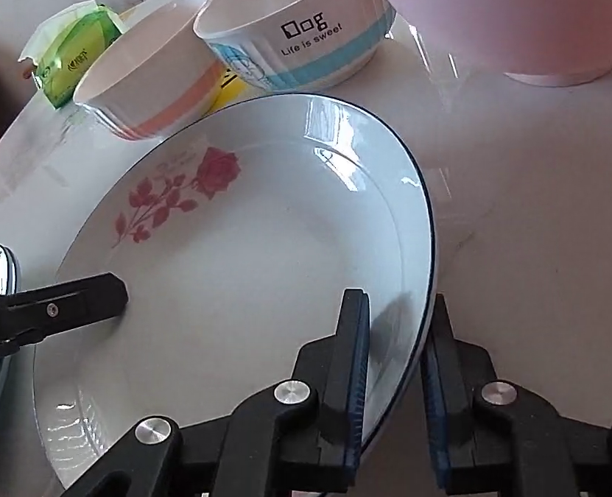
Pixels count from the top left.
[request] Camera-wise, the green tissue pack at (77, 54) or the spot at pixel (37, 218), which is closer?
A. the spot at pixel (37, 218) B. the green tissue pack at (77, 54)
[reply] A
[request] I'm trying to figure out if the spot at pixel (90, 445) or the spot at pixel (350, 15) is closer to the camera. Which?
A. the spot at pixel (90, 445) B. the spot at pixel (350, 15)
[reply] A
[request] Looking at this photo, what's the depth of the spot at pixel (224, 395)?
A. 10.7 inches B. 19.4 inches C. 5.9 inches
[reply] C
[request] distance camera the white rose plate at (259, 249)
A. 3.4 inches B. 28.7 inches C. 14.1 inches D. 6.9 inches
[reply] D
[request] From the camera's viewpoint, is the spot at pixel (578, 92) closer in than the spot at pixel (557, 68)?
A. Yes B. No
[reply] B
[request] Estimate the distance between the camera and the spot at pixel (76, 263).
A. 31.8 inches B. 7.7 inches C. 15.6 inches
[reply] B
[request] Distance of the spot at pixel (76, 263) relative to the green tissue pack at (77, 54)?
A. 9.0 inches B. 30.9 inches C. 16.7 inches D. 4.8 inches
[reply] C
